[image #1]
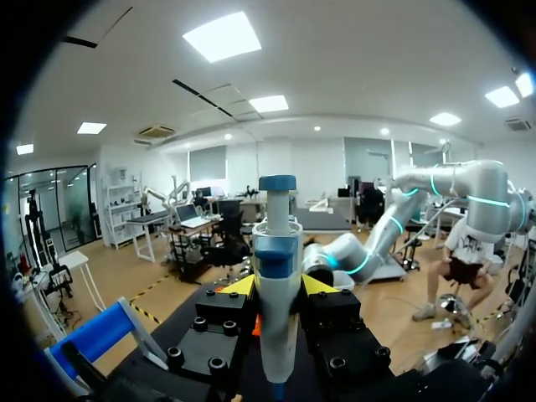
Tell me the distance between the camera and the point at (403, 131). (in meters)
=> 3.33 metres
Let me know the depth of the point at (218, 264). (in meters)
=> 1.68 metres
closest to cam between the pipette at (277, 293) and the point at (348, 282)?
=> the pipette at (277, 293)
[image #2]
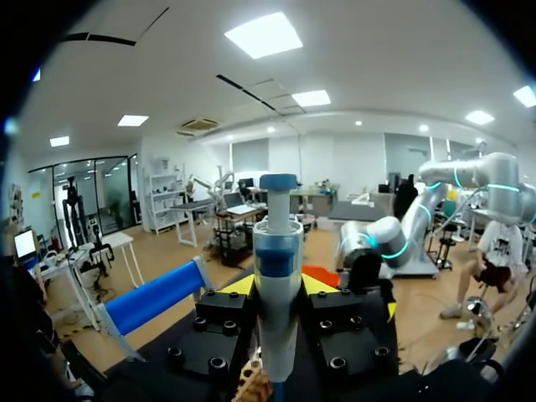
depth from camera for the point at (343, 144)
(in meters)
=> 4.72 metres
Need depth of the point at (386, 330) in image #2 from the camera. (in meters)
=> 0.38 metres
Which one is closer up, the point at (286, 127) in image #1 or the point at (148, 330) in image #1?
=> the point at (148, 330) in image #1
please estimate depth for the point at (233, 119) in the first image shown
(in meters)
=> 3.42 metres
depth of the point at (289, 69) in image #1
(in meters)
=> 1.66 metres
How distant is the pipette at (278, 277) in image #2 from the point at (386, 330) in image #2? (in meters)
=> 0.58 metres
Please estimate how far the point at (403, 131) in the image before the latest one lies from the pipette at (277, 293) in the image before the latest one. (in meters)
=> 5.00 metres
